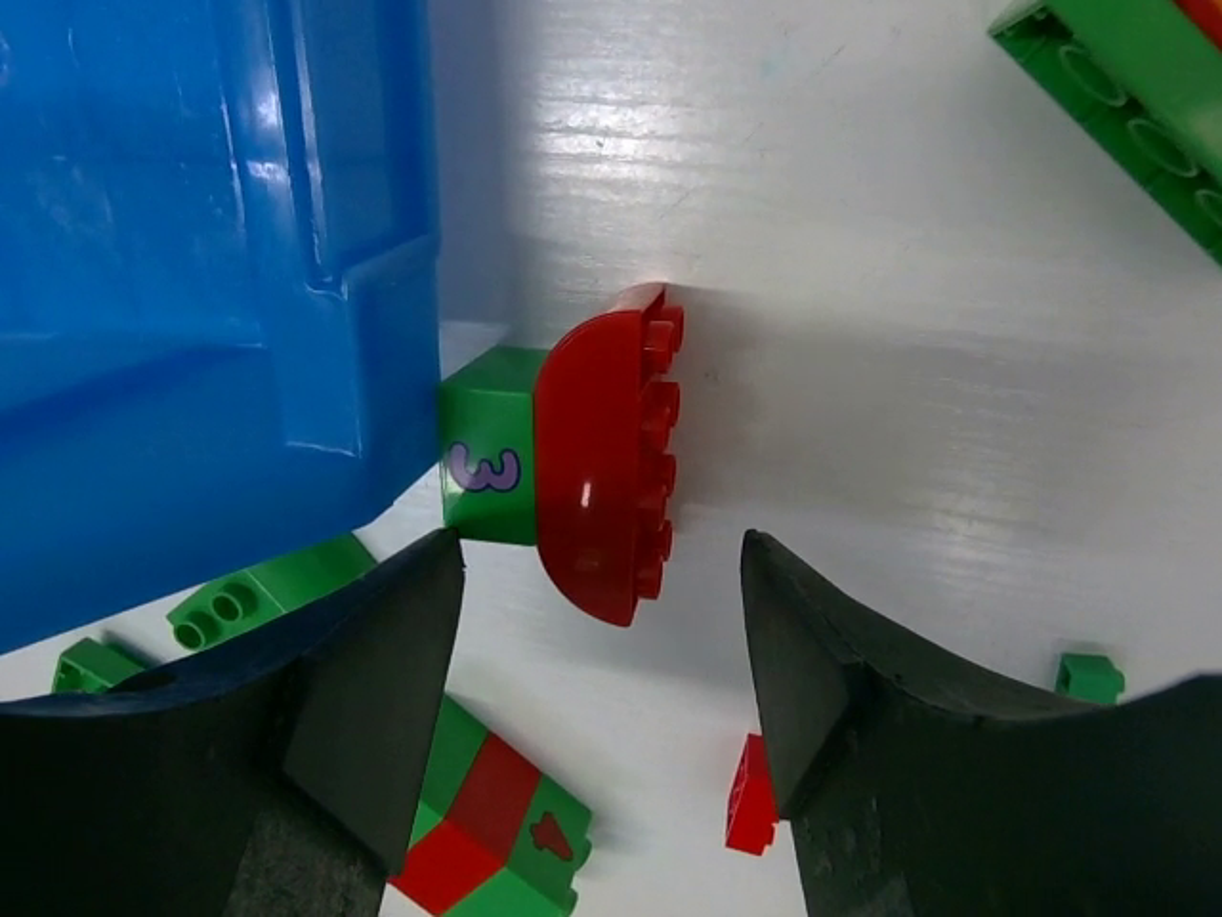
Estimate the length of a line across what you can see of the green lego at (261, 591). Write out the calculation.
Actual span ≈ 5.1 cm
Edge pixels: (174, 632), (362, 546)
Span in pixels = √((362 − 174)² + (632 − 546)²) = 207 px
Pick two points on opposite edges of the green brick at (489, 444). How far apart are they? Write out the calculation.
Actual span ≈ 1.8 cm
Edge pixels: (441, 442), (533, 446)
Span in pixels = √((533 − 441)² + (446 − 442)²) = 92 px
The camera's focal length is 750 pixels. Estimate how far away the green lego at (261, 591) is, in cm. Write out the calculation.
Distance from the camera = focal length × actual span ÷ span in pixels = 750 × 5.1 ÷ 207 = 18.5 cm
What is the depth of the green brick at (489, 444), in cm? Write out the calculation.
Distance from the camera = focal length × actual span ÷ span in pixels = 750 × 1.8 ÷ 92 = 14.7 cm
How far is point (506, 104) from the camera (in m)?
0.148
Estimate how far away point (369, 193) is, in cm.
11.8
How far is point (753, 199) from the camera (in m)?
0.146
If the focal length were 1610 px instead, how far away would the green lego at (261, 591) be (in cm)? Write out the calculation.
Distance from the camera = focal length × actual span ÷ span in pixels = 1610 × 5.1 ÷ 207 = 39.7 cm
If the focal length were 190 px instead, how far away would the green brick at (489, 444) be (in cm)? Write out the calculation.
Distance from the camera = focal length × actual span ÷ span in pixels = 190 × 1.8 ÷ 92 = 3.7 cm
